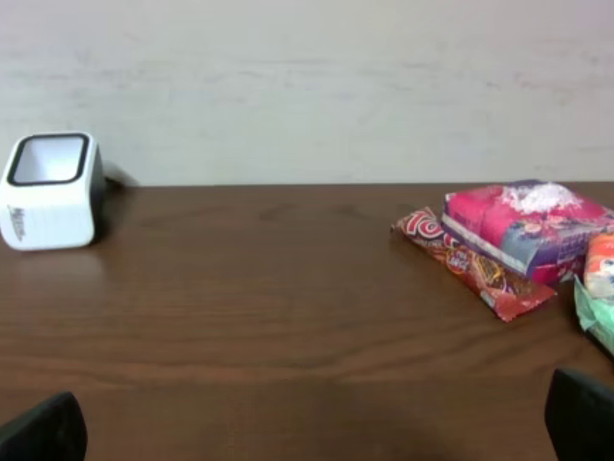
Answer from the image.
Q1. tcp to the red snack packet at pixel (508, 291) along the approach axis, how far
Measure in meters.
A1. 0.266 meters

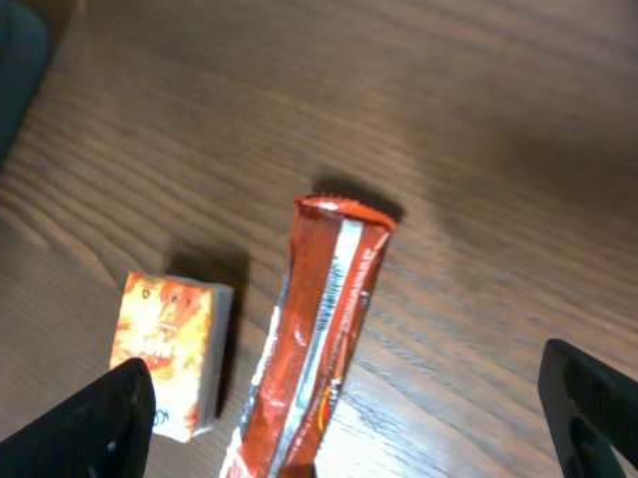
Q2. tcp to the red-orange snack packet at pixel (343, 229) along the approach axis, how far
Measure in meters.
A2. 0.121 meters

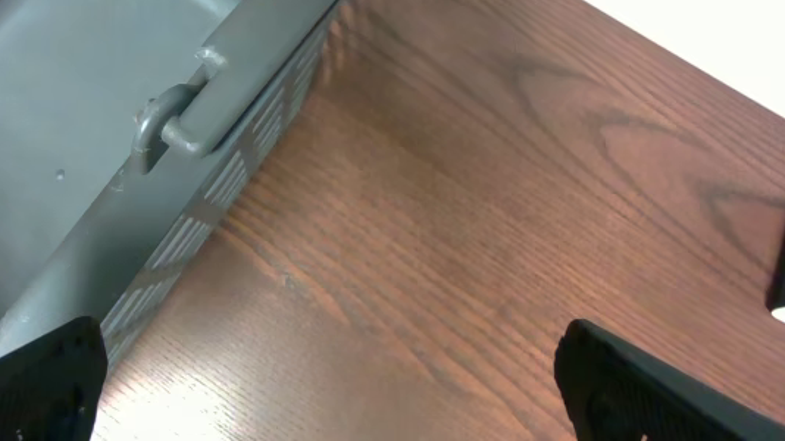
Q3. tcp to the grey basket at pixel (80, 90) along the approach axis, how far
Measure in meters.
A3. 0.297 meters

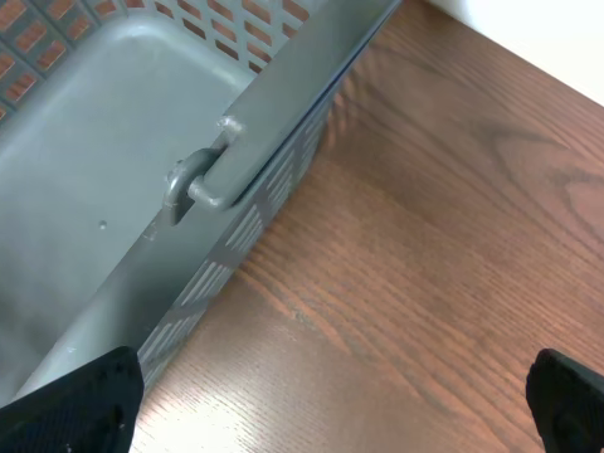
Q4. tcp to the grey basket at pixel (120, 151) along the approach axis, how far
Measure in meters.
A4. 0.297 meters

